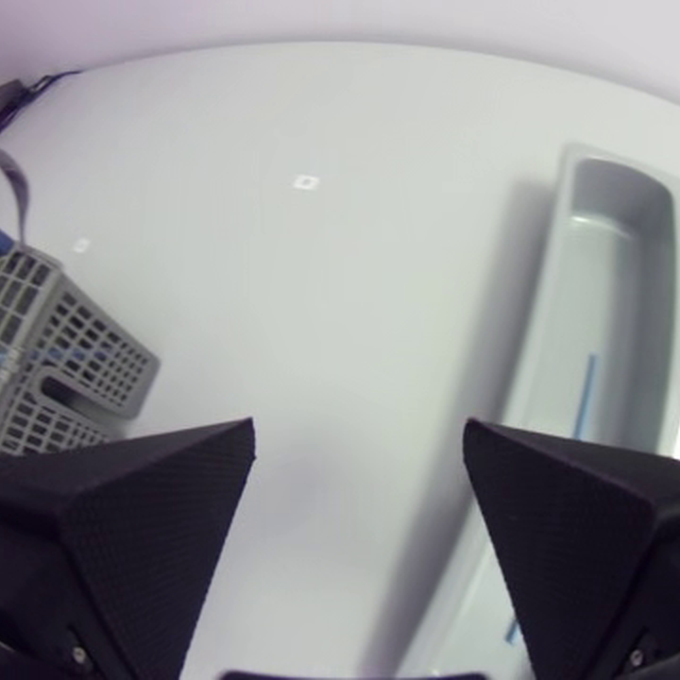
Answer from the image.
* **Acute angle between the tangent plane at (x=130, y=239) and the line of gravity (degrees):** 90 degrees
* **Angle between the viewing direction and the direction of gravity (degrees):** 27 degrees
